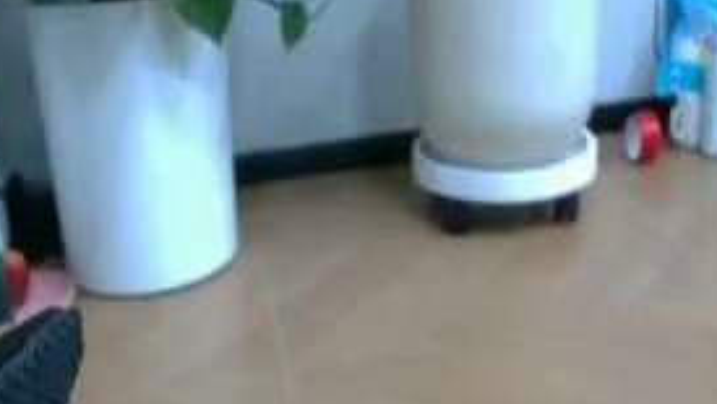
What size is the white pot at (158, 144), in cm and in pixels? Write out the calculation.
Physical span ≈ 33.2 cm
Edge pixels: (50, 154), (229, 139)
Apparent span = √((229 − 50)² + (154 − 139)²) = 180 px
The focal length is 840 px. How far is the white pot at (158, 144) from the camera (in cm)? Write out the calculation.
Depth = focal length × physical span ÷ apparent span = 840 × 33.2 ÷ 180 = 154.9 cm
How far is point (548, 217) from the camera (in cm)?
180.4
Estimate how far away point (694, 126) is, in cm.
207.3
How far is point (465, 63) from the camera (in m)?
1.63
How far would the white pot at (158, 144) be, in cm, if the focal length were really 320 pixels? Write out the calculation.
Depth = focal length × physical span ÷ apparent span = 320 × 33.2 ÷ 180 = 59.0 cm
